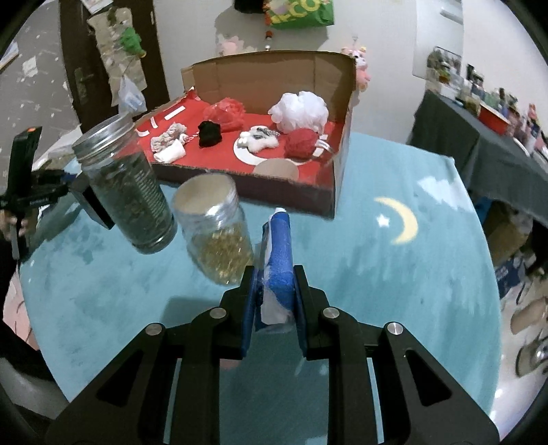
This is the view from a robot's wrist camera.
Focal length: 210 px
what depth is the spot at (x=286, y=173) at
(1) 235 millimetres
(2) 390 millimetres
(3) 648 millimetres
1
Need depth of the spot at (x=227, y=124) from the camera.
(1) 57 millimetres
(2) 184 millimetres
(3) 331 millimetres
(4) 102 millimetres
3
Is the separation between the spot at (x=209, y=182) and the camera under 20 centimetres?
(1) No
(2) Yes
2
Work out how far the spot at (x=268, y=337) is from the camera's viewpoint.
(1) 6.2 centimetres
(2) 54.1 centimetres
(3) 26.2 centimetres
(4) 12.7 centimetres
4
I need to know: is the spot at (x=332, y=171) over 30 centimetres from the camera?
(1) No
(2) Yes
1
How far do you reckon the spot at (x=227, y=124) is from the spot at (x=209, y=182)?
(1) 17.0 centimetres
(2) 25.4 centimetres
2
